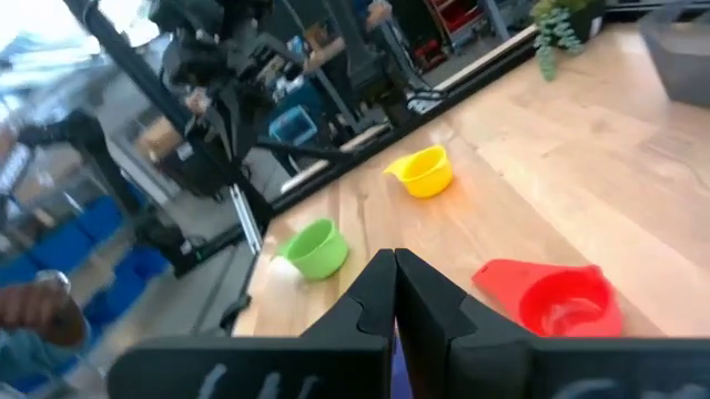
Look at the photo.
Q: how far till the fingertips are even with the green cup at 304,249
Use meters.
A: ~0.343 m
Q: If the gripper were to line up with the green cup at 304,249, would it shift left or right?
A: left
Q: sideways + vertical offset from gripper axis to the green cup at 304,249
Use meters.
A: left by 0.085 m; down by 0.181 m
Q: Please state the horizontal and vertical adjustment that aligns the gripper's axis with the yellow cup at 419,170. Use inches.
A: right by 2.8 in; down by 3.0 in
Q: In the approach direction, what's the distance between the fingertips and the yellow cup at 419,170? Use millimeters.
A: ~376 mm
